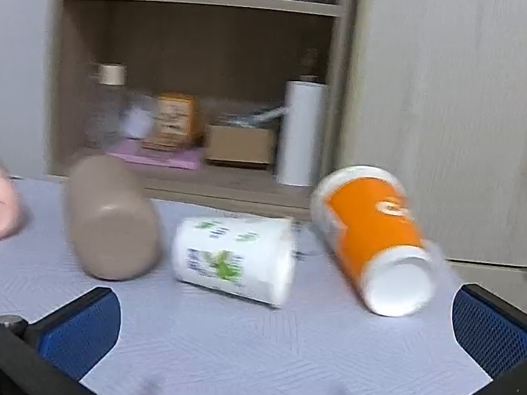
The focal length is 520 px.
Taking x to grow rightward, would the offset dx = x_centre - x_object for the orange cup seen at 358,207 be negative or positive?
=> negative
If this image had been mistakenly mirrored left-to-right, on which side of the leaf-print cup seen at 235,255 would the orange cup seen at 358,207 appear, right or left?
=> left
